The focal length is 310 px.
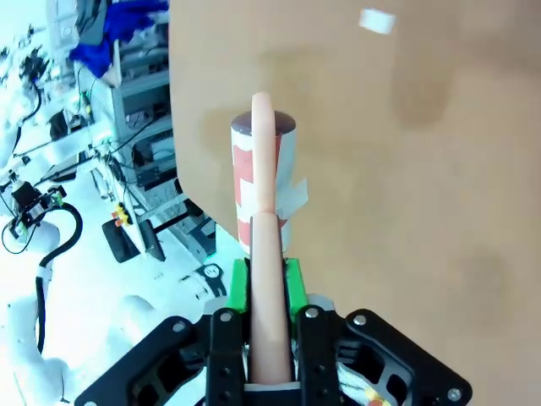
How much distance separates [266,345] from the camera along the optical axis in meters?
0.109

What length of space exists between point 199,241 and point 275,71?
2.511m

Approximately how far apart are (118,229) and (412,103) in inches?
110.12

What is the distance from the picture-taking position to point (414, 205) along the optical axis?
33.0 centimetres

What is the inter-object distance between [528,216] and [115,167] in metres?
1.807

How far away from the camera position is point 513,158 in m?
0.221

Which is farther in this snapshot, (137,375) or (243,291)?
(243,291)

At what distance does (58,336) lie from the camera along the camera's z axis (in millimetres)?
2394

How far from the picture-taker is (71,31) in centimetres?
127.2

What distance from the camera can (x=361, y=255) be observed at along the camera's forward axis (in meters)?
0.426

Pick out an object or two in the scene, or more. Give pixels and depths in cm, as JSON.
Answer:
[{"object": "lint roller", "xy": [264, 169], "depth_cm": 15.7}]

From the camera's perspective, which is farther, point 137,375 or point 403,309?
point 403,309

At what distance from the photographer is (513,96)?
0.646 feet

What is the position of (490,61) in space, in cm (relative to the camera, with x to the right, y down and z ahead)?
(19.5, -13.1, 19.8)

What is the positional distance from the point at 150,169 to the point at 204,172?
1203mm

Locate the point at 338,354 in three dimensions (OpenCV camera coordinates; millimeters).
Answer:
(26, 57, 108)

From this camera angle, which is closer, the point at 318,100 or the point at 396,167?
the point at 396,167

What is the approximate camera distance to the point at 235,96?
46.8 cm
